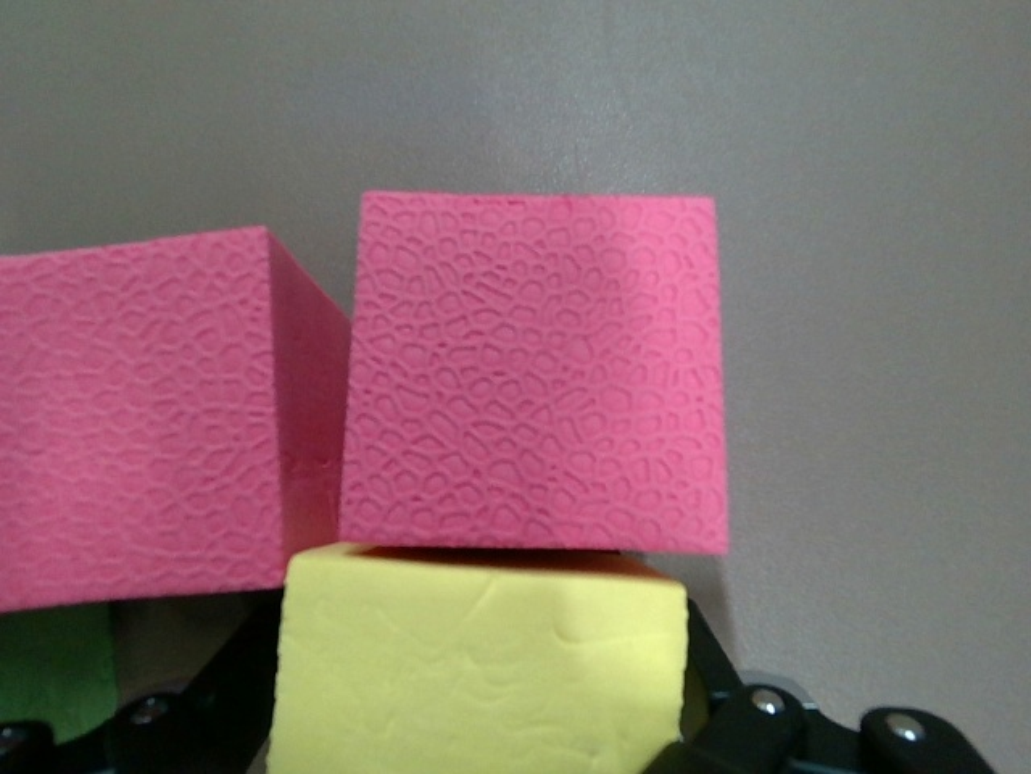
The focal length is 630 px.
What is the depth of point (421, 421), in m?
0.099
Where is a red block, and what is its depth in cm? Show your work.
Pixel: (540, 371)
Edge pixels: (351, 369), (723, 376)
Apparent size = √((723 − 351)² + (376 − 369)²) = 372 px
Actual size ≈ 6.0 cm
Depth = focal length × actual size / apparent size = 630 × 6.0 / 372 = 10.2 cm
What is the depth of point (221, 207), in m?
0.173
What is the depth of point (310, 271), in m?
0.169
